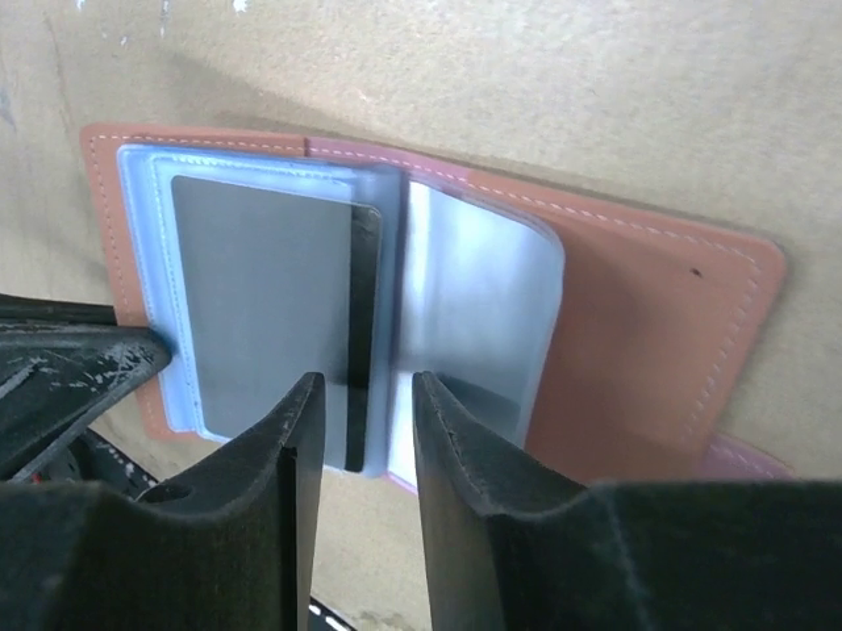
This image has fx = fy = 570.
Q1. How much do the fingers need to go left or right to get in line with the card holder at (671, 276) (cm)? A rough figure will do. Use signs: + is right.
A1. +6

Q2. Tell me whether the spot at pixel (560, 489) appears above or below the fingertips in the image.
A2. below

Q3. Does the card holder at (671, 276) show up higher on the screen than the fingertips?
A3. yes

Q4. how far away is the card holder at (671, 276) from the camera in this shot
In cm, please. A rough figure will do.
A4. 11

